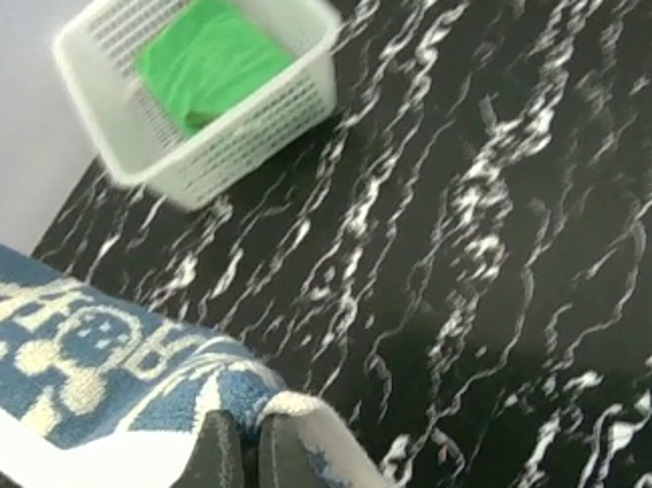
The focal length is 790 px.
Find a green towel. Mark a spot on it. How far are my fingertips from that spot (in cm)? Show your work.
Where the fingertips would meet: at (253, 432), depth ≈ 14.9 cm
Green towel: at (210, 57), depth ≈ 92.9 cm
Forward = object depth - fingertip depth = 92.9 - 14.9 = 78.0 cm
Right of the fingertips ≈ -5.9 cm
Down from the fingertips ≈ -34.0 cm
Total distance = sqrt(forward^2 + right^2 + down^2) = sqrt(78.0^2 + (-5.9)^2 + (-34.0)^2) = 85.3 cm
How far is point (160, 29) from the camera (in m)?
0.99
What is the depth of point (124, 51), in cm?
99.3
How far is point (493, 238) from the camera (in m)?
0.67
